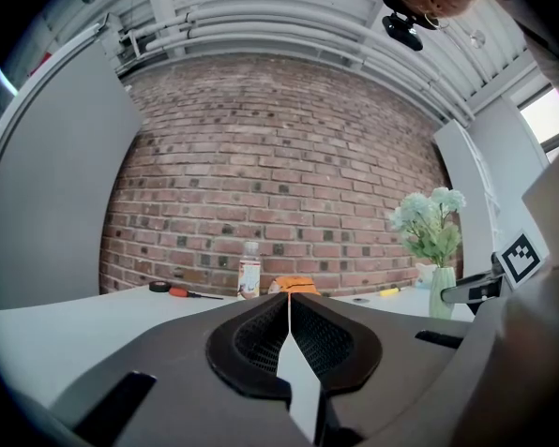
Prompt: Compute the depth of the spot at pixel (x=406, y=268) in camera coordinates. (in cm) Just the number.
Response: 53.0

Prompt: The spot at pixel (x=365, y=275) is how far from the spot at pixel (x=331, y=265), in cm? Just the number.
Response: 16.5

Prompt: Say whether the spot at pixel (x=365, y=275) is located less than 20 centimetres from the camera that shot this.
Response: no

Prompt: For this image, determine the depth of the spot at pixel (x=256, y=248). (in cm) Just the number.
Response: 41.2

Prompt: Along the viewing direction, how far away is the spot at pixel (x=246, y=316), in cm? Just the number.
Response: 6.8

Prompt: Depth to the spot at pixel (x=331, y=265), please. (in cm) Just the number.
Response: 50.1

